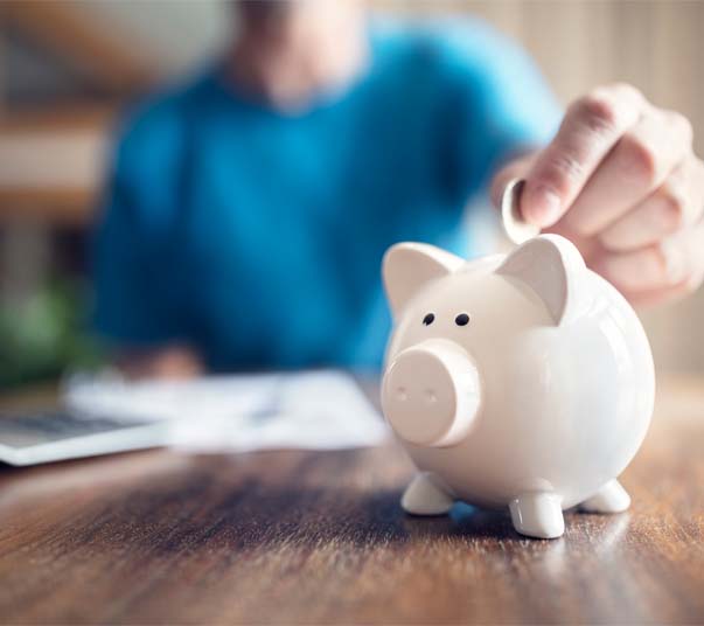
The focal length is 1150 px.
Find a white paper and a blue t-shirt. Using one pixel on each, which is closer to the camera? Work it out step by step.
White paper: at (242, 410), depth ≈ 76.9 cm
Blue t-shirt: at (305, 200), depth ≈ 118.1 cm
Depths: 76.9 < 118.1
Closer: white paper
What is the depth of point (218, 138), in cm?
119.8
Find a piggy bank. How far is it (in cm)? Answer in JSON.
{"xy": [515, 382], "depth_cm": 47.6}
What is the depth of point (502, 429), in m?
0.478
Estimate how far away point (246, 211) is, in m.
1.188
